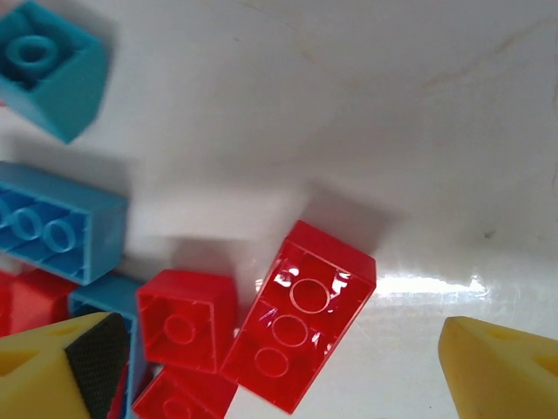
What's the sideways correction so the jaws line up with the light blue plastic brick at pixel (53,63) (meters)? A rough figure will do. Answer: left by 0.08 m
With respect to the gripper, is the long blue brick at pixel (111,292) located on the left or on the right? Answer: left
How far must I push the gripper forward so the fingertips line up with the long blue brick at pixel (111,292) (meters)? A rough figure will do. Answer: 0.04 m
